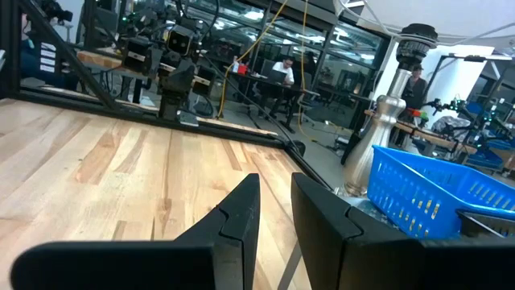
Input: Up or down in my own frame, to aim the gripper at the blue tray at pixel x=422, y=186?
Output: down
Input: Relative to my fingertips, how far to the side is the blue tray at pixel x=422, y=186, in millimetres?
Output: right: 130 millimetres
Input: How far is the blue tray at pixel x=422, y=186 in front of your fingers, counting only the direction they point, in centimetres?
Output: roughly 10 centimetres
